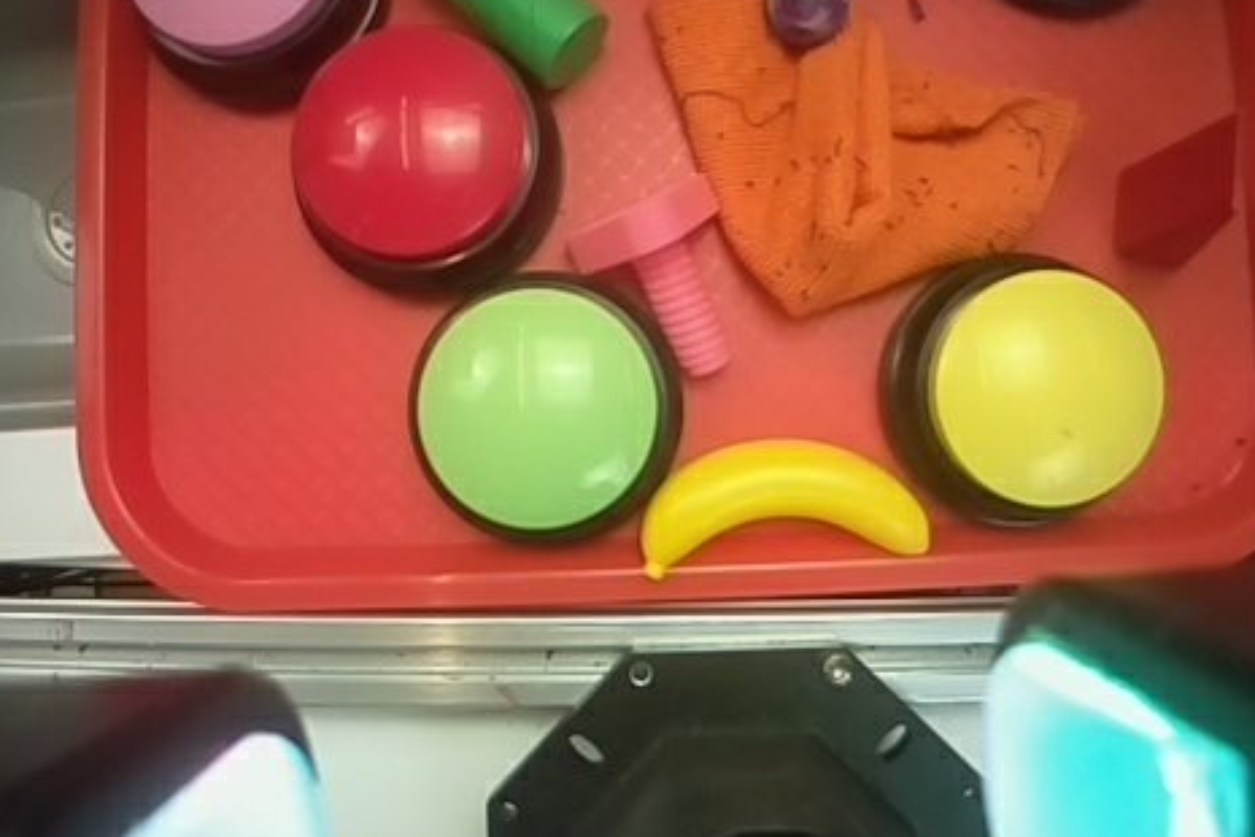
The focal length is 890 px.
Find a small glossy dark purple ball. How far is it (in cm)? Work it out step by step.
Position in the image: (808, 1)
Edge pixels: (767, 5), (848, 5)
Size in pixels = 848 - 767 = 81 px
Real size ~ 2.5 cm
Distance = focal length * real size / size in pixels = 890 * 2.5 / 81 = 27.5 cm
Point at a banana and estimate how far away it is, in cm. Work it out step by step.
Position in the image: (784, 503)
Edge pixels: (645, 515), (909, 491)
Size in pixels = sqrt((909 - 645)**2 + (515 - 491)**2) = 265 px
Real size ~ 8.2 cm
Distance = focal length * real size / size in pixels = 890 * 8.2 / 265 = 27.5 cm
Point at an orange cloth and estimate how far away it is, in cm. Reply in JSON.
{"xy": [878, 149], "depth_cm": 25.6}
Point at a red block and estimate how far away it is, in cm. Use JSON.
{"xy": [1180, 190], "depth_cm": 26.7}
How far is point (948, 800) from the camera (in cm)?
26.7
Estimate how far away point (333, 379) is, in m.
0.295
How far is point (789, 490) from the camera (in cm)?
27.2
